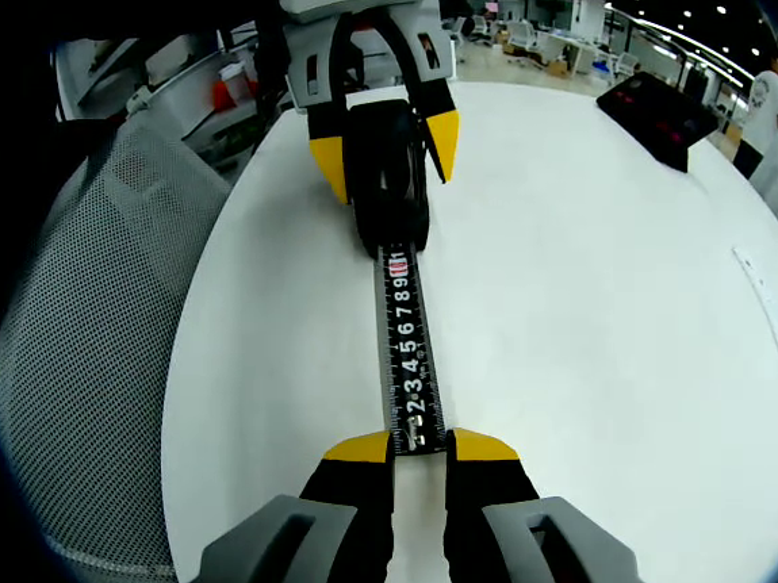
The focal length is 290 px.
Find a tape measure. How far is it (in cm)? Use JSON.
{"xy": [416, 422], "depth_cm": 11.6}
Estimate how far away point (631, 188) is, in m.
0.216
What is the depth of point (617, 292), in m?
0.157
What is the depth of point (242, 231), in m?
0.210
